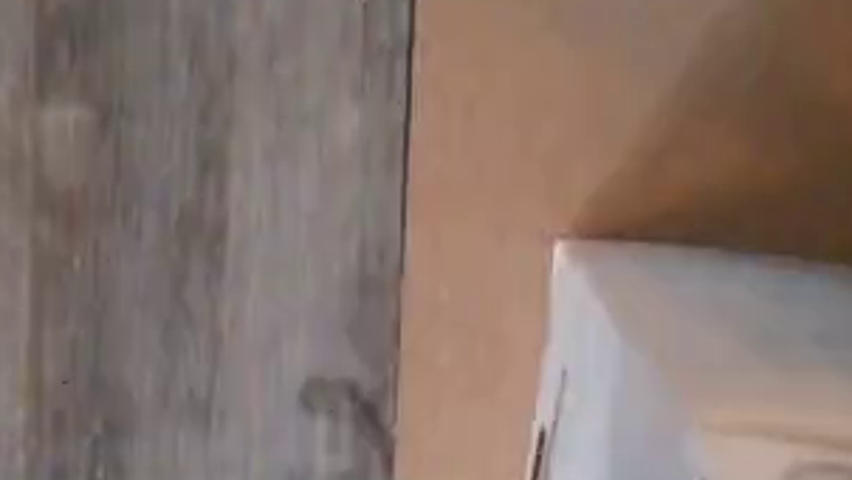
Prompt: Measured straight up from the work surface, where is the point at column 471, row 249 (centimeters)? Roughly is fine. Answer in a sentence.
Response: Relative to the work surface, the height of the point at column 471, row 249 is 0 centimeters.

